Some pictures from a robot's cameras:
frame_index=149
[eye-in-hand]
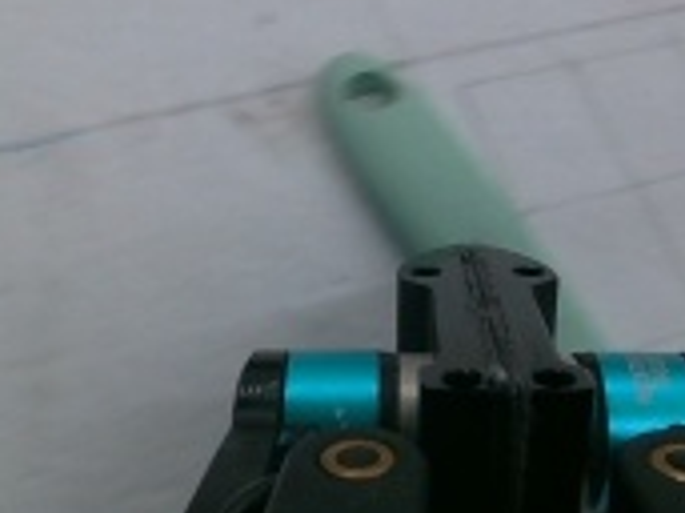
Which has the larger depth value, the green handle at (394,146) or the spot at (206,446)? green handle at (394,146)
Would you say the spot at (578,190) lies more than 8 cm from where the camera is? yes
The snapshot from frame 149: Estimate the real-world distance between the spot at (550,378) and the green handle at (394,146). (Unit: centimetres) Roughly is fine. 6
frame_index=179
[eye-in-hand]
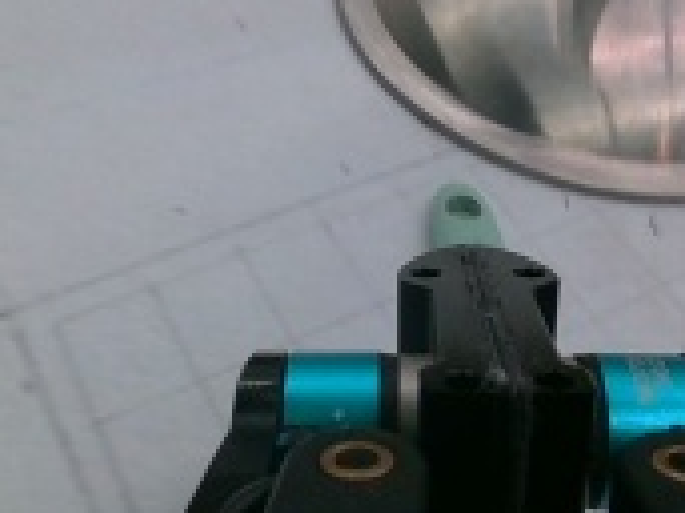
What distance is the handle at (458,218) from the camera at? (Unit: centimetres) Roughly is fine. 20
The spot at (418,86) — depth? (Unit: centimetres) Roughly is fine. 22
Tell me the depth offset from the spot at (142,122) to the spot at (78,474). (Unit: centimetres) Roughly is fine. -6
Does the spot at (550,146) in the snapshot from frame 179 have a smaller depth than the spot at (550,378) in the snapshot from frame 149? no
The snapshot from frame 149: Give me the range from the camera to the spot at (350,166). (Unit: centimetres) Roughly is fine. 13
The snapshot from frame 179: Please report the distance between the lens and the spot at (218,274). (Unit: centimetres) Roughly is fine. 18
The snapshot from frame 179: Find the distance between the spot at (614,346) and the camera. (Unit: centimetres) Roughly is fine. 18
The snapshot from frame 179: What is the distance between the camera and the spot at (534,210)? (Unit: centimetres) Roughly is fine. 20
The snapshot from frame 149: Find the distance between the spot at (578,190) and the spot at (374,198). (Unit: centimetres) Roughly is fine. 3
